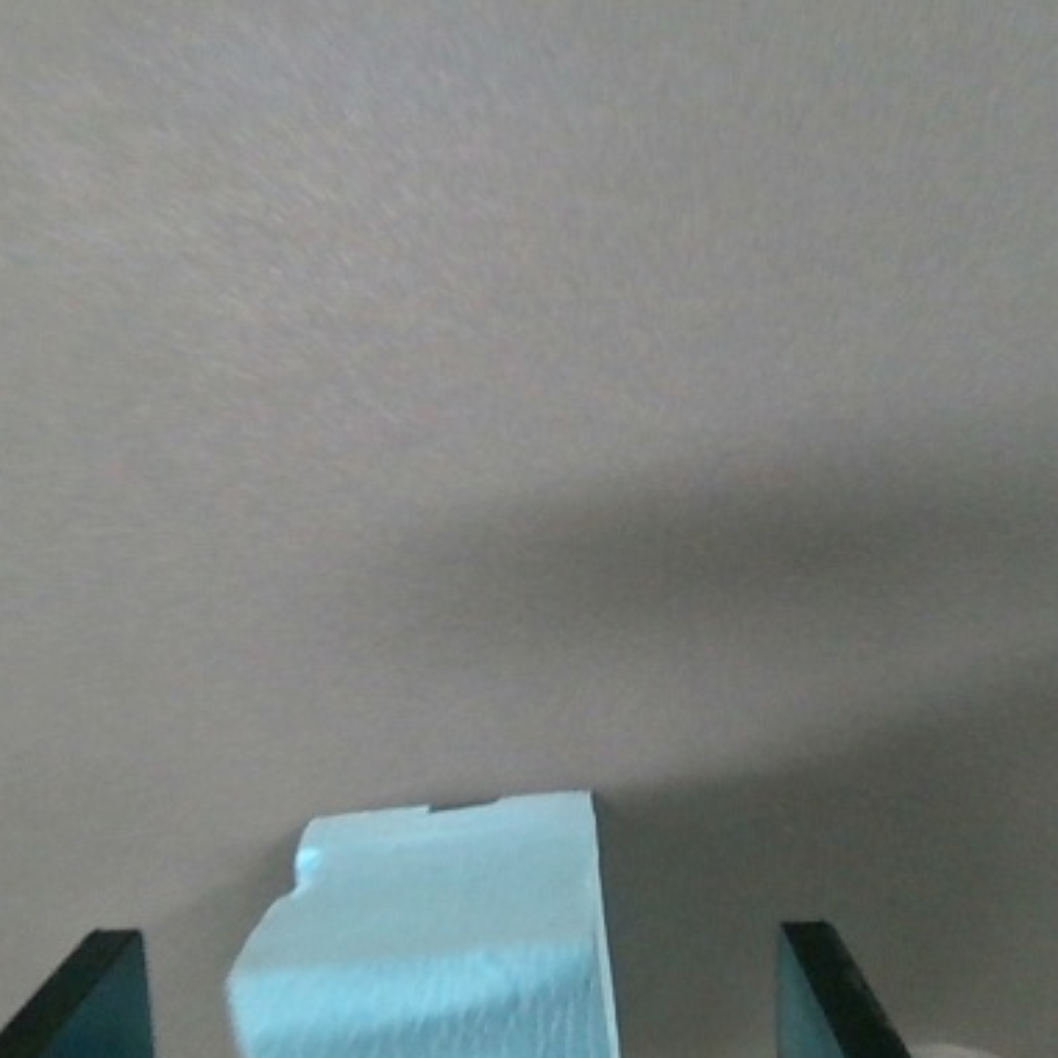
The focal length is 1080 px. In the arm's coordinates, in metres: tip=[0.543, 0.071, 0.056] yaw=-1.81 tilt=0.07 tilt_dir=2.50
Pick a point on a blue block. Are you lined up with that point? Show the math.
Blue block: at (444, 1023)
Where the gripper would land: (467, 996)
Error right in the image ≈ -0.003 m
Error up in the image ≈ -0.001 m
Image right, in the arm's axes = (cos(yaw), sin(yaw)) = (cos(-1.81), sin(-1.81)) = (-0.237, -0.972)
Image up, in the arm's axes = (-sin(yaw), cos(yaw)) = (0.972, -0.237)
Move = error right · image right + error up · image up = -0.003 · (-0.237, -0.972) + (-0.001) · (0.972, -0.237) = (0.000, 0.003) m
Target = tip + move = (0.543, 0.071) + (0.000, 0.003) = (0.543, 0.074) m
Length of the move = √(0.000² + 0.003²) = 0.003 m
Lined up (within 0.02 m)? 0.003 < 0.02, so yes
